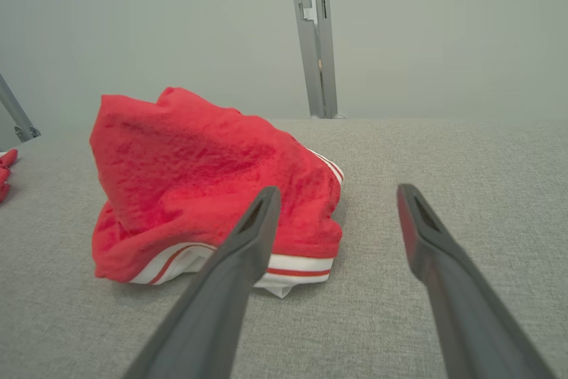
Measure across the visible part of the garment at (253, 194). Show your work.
Real span: about 17.2 cm
Edges: (99, 180), (337, 202)
Span in the image = sqrt((337 - 99)^2 + (202 - 180)^2) = 239 px
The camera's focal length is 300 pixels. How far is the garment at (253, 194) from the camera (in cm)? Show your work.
Distance = focal length * real span / span in the image = 300 * 17.2 / 239 = 21.6 cm
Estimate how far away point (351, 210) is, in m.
0.261
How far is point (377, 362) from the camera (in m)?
0.165
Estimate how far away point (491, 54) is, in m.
0.624
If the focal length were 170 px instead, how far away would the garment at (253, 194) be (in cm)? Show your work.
Distance = focal length * real span / span in the image = 170 * 17.2 / 239 = 12.2 cm
